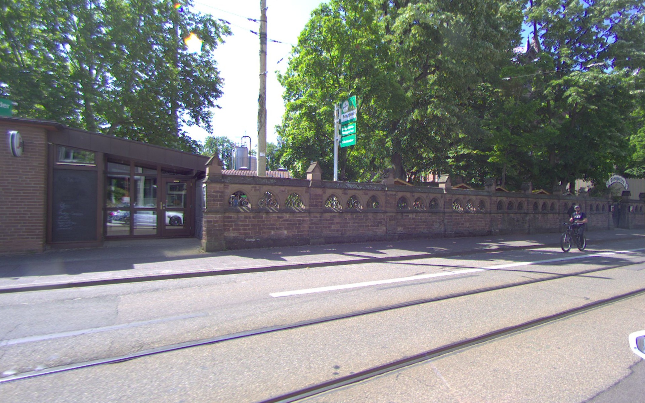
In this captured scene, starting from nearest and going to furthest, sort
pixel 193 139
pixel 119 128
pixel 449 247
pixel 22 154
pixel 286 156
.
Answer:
pixel 22 154 < pixel 449 247 < pixel 286 156 < pixel 193 139 < pixel 119 128

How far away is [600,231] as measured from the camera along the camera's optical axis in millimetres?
20511

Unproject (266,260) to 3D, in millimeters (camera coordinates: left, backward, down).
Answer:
(1530, -8684, 1430)

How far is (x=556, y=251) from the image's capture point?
12043 millimetres

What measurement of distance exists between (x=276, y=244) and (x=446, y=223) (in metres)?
8.46

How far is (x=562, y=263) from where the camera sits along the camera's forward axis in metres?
9.10

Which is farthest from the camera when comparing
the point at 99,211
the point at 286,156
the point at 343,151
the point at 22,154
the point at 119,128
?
the point at 119,128

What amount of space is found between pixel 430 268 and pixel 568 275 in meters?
2.93

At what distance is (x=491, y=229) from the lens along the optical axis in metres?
17.0

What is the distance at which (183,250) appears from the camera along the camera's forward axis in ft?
31.8

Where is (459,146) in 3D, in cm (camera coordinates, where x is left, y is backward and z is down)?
(-1040, -2558, -427)

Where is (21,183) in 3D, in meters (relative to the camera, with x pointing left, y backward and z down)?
(7.94, -8.66, -0.52)

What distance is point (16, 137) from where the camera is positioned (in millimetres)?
8125

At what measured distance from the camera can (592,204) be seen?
23.7 m

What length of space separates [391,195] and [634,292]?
332 inches

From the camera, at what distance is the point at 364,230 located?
13.0 metres

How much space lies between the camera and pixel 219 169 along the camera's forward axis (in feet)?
33.7

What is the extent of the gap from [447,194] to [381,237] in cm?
430

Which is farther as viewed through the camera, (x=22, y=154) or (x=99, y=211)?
(x=99, y=211)

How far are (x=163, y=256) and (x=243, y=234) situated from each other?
250 centimetres

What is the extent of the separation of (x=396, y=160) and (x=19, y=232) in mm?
18341

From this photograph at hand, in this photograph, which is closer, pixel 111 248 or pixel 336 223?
pixel 111 248

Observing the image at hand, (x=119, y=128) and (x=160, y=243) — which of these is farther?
(x=119, y=128)
